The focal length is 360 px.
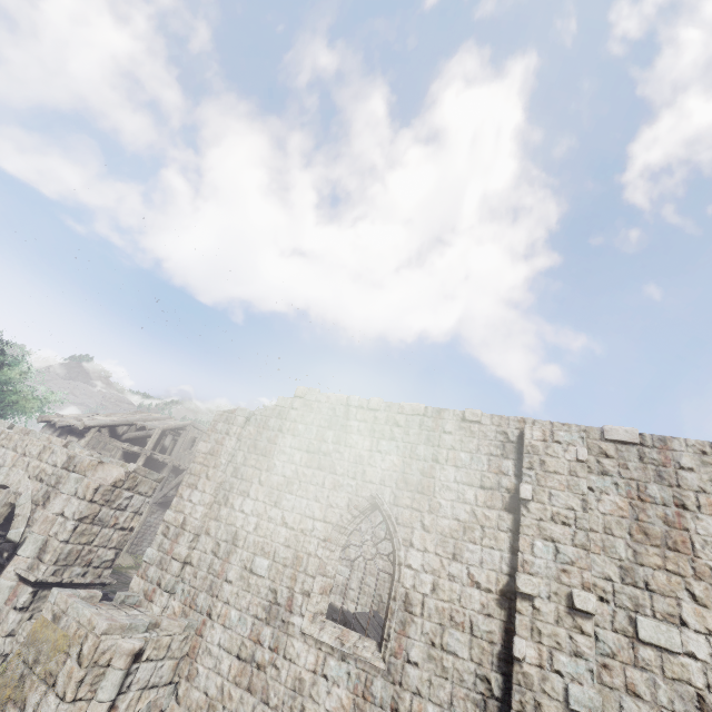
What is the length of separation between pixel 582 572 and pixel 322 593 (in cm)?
574

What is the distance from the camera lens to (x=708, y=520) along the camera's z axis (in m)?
7.01

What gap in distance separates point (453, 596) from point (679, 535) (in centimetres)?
462

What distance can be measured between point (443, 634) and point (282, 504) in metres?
5.01

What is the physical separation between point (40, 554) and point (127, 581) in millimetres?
8378

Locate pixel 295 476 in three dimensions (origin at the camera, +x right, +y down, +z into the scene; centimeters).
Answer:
(-177, 353, 1042)

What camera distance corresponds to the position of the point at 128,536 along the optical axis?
13.3 meters

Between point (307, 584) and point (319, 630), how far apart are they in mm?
965

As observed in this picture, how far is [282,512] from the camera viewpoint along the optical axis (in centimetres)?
998

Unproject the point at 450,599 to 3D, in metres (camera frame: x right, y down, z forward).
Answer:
(2.02, 5.23, 7.66)

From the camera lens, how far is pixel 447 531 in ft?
27.4

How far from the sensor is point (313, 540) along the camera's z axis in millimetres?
9320

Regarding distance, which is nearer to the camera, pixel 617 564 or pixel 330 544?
pixel 617 564

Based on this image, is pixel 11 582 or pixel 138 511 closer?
pixel 11 582

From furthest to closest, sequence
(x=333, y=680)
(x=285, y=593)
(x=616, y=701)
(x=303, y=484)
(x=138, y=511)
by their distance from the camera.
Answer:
(x=138, y=511)
(x=303, y=484)
(x=285, y=593)
(x=333, y=680)
(x=616, y=701)

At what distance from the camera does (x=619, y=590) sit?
684cm

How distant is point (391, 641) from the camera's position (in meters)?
7.57

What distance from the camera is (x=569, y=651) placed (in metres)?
6.40

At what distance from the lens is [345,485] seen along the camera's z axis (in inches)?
386

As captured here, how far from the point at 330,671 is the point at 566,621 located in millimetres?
4951

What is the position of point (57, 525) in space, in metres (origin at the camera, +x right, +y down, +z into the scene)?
(-9.62, 5.46, 11.46)

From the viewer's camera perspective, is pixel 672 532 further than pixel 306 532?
No

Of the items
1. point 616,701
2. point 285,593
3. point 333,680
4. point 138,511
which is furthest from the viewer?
point 138,511
